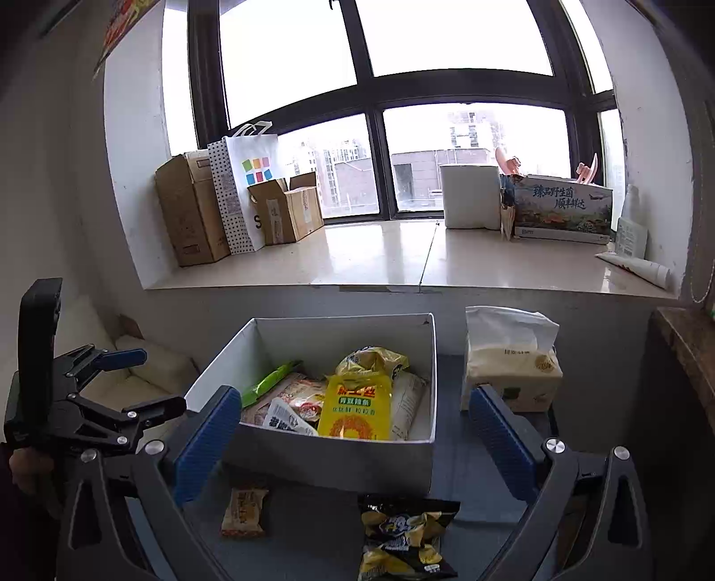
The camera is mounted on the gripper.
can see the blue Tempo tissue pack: No
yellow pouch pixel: column 358, row 409
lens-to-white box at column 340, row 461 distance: 23.2 centimetres
